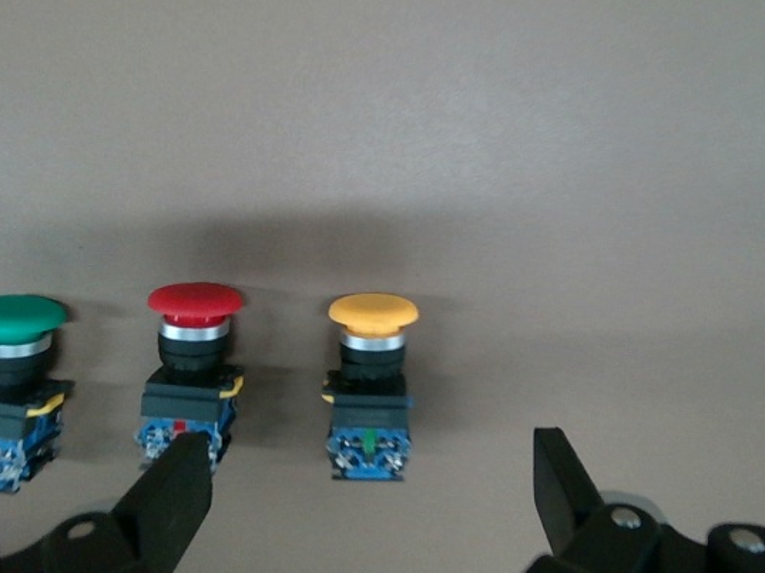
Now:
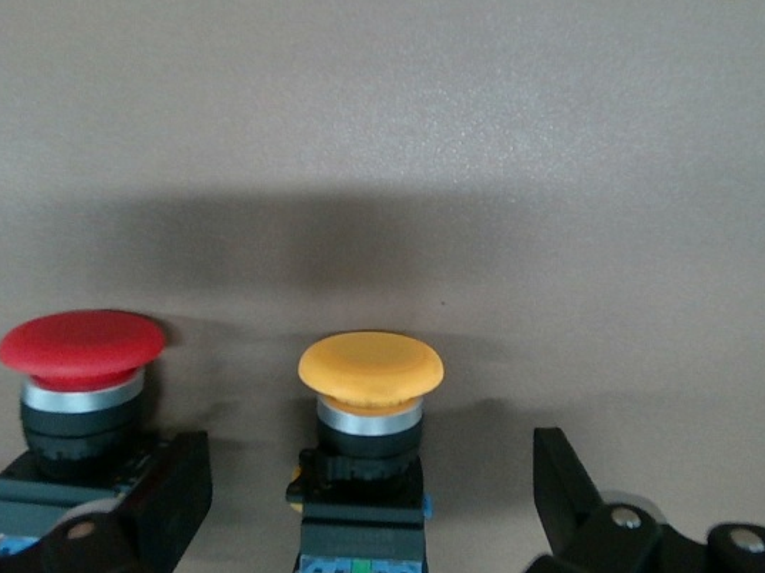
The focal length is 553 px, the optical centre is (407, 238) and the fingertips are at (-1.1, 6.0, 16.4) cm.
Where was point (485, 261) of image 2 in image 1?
[445, 249]
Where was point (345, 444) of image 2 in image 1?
[358, 356]
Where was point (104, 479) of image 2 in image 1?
[210, 383]
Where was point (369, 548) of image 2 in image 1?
[374, 421]
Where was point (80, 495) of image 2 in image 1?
[196, 392]
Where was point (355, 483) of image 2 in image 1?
[365, 381]
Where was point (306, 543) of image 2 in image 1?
[336, 420]
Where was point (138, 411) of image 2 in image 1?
[226, 345]
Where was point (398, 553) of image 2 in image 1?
[391, 425]
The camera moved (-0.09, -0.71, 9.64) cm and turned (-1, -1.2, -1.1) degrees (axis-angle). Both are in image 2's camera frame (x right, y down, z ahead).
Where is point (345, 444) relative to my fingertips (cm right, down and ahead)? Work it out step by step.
Match in image 1: (358, 356)
Lens distortion: small
With the camera's turn undone = (358, 356) rotated by (1, 1.2, 1.1) degrees = (368, 345)
Shift in y = 345 - 444 = -99 px
Pixels from centre = 345 - 238 = 107 px
Depth = (focal length * move down - pixels from centre * move ahead) / shift = (553 * (-0.71) - 107 * 9.64) / (-99) = (-392.63 - 1031.48) / (-99) = -1424.11 / (-99) = 14.4 cm
Right of the camera = (x - centre x) * depth / focal length = (345 - 407) * 14.4 / 553 = -1.6 cm
Down from the camera = (y - centre y) * depth / focal length = (444 - 238) * 14.4 / 553 = 5.4 cm
Offset = (right, down, depth) - fingertips = (-1.6, 5.4, 14.4) - (-1.1, 6.0, 16.4) = (-0.5, -0.6, -2.0) cm
Between the fingers? yes
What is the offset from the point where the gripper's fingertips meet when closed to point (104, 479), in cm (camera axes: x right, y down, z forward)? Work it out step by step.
Match in image 1: (210, 383)
Lens distortion: small
With the camera's turn undone = (210, 383) rotated by (1, 1.2, 1.1) degrees = (221, 368)
Shift in x = 221 - 104 = 117 px
Pixels from centre = 221 - 407 = -186 px
Depth = (focal length * move right - pixels from centre * move ahead) / shift = (553 * (-0.09) - (-186) * 9.64) / 117 = (-49.77 - (-1793.04)) / 117 = 1743.27 / 117 = 14.9 cm
Right of the camera ~ -8.3 cm
Down from the camera ~ 6.6 cm
Offset = (right, down, depth) - fingertips = (-8.3, 6.6, 14.9) - (-1.1, 6.0, 16.4) = (-7.2, 0.6, -1.5) cm
Between the fingers? no
